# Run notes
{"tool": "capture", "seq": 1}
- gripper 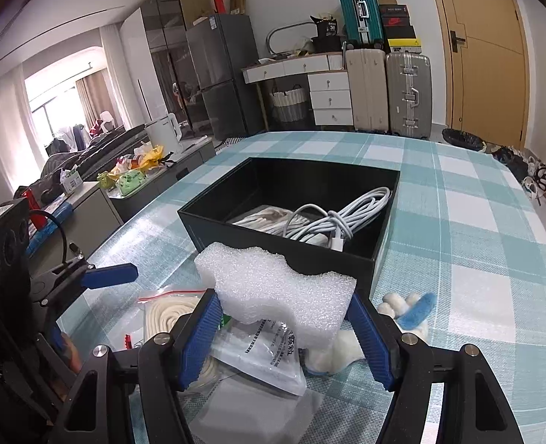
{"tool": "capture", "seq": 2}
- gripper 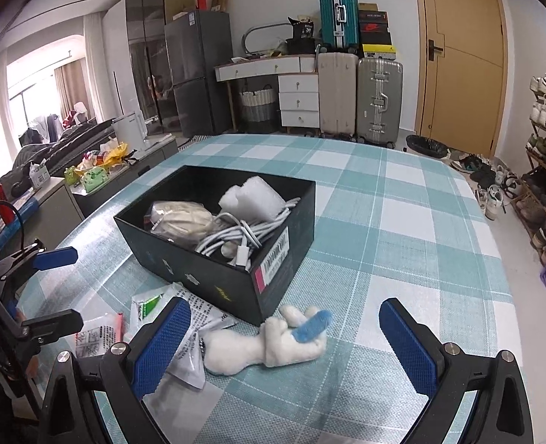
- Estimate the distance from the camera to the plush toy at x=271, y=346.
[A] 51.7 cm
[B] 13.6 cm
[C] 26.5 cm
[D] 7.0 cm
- B
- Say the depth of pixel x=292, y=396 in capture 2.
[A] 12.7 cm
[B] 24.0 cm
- A
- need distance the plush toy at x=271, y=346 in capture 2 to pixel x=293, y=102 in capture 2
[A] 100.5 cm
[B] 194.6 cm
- B
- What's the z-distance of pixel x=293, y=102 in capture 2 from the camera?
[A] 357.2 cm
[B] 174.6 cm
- B
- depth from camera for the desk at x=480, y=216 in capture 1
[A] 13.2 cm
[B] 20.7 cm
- B
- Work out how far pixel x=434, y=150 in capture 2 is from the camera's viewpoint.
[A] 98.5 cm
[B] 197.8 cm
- A
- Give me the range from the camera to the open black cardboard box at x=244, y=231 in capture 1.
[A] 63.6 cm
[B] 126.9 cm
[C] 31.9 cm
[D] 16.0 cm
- D
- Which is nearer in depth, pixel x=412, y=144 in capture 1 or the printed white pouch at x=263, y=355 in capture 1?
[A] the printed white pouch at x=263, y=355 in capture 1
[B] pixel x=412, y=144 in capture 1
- A
